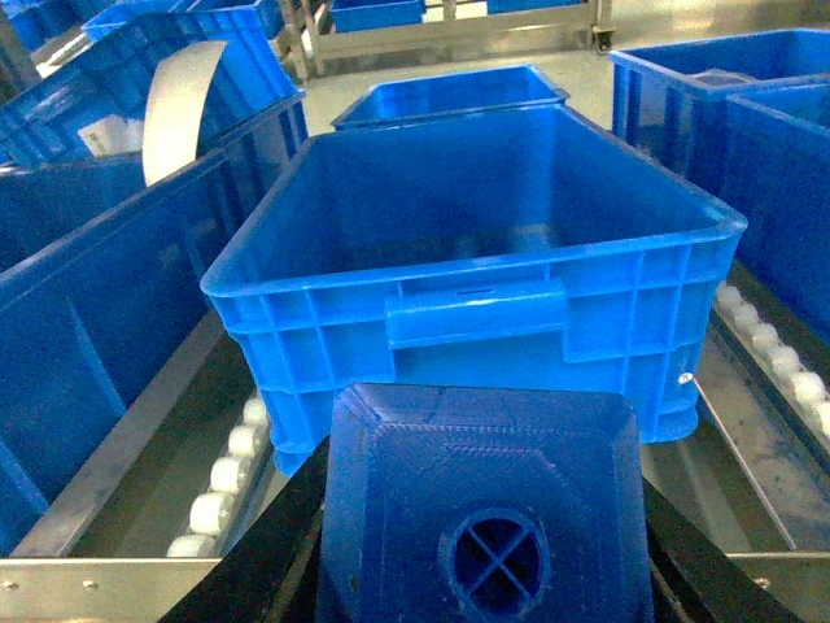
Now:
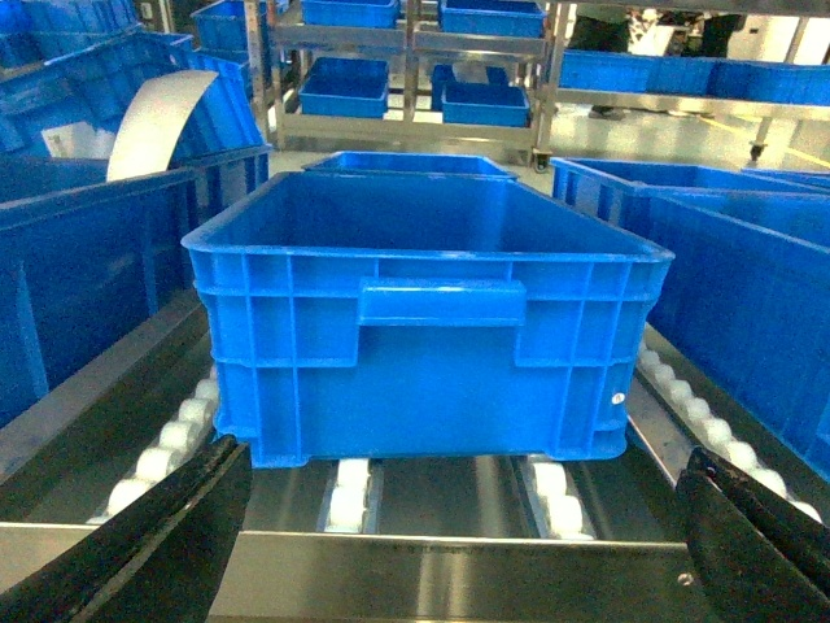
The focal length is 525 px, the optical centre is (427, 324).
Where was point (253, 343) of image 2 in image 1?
[290, 372]
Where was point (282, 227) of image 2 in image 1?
[317, 202]
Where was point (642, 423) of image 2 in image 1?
[714, 397]
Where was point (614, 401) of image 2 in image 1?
[681, 381]
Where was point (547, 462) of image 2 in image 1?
hidden
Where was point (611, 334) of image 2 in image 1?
[672, 319]
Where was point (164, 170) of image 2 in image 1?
[193, 160]
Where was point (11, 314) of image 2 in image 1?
[74, 352]
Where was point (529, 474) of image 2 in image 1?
hidden
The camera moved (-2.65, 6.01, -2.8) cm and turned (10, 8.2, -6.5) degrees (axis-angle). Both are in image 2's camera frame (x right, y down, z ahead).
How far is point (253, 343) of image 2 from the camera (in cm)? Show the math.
In image 1: (290, 372)
Lens distortion: small
Without the rotation = (290, 372) rotated by (-10, -8.2, 6.5) degrees = (190, 450)
Shift in y = 450 - 343 = 107 px
Pixels from centre = 450 - 324 = 126 px
Depth = (focal length * move down - pixels from centre * move ahead) / shift = (525 * 6.01 - 126 * (-2.8)) / 107 = (3155.25 - (-352.8)) / 107 = 3508.05 / 107 = 32.8 cm
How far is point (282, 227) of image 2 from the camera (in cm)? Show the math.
In image 1: (317, 202)
Lens distortion: small
Without the rotation = (317, 202) rotated by (-10, -8.2, 6.5) degrees = (250, 277)
Shift in y = 277 - 227 = 50 px
Pixels from centre = 277 - 324 = -47 px
Depth = (focal length * move down - pixels from centre * move ahead) / shift = (525 * 6.01 - (-47) * (-2.8)) / 50 = (3155.25 - 131.6) / 50 = 3023.65 / 50 = 60.5 cm
